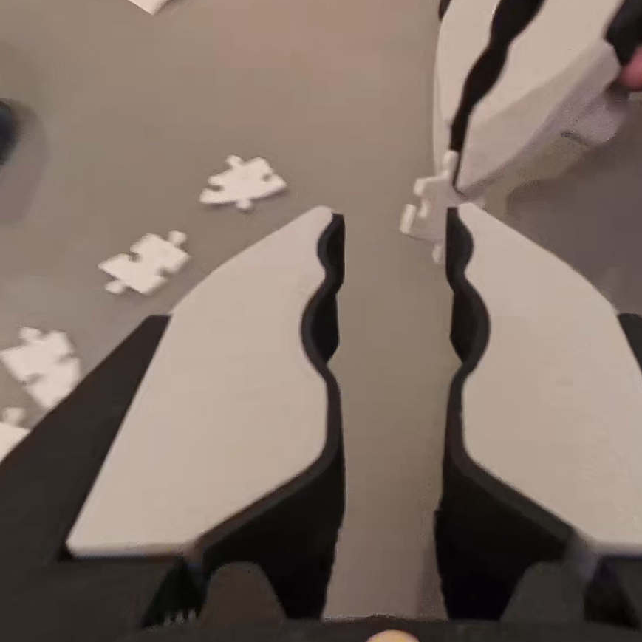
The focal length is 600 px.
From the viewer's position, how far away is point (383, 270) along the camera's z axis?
259 mm

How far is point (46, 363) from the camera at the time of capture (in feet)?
0.914

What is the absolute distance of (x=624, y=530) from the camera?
0.062 m

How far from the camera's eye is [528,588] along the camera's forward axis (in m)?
0.059

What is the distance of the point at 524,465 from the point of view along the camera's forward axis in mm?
70

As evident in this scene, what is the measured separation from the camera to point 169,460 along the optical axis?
0.076 meters

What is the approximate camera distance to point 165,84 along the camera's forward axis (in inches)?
13.91

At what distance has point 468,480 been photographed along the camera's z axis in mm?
70
